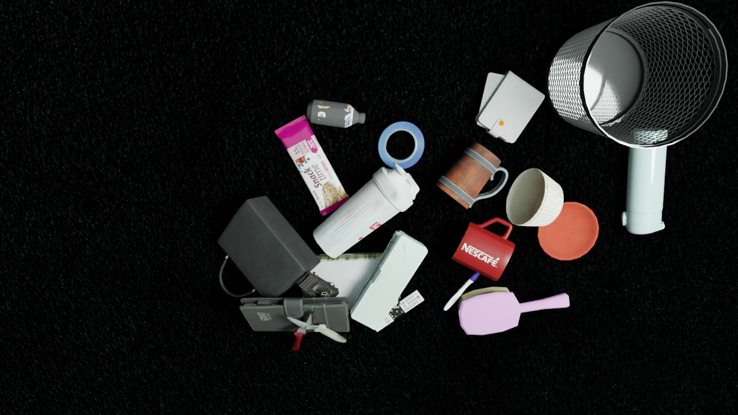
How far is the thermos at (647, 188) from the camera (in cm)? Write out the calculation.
Opposite edges: (646, 129), (642, 235)
Real span across the view ≈ 20.9 cm
Span in pixels = √((646 − 642)² + (235 − 129)²) = 106 px
Focal length ≈ 530 px
Depth = focal length × real span / span in pixels = 530 × 20.9 / 106 = 104.5 cm
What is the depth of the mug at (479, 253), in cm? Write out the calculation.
Opposite edges: (502, 219), (475, 271)
Real span across the view ≈ 11.8 cm
Span in pixels = √((502 − 475)² + (271 − 219)²) = 59 px
Depth = focal length × real span / span in pixels = 530 × 11.8 / 59 = 106.0 cm
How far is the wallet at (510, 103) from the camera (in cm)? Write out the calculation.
Opposite edges: (525, 81), (488, 133)
Real span across the view ≈ 12.3 cm
Span in pixels = √((525 − 488)² + (133 − 81)²) = 64 px
Depth = focal length × real span / span in pixels = 530 × 12.3 / 64 = 101.9 cm
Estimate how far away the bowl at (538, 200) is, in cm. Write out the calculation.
Opposite edges: (505, 201), (564, 201)
Real span across the view ≈ 11.4 cm
Span in pixels = 564 − 505 = 59 px
Depth = focal length × real span / span in pixels = 530 × 11.4 / 59 = 102.4 cm
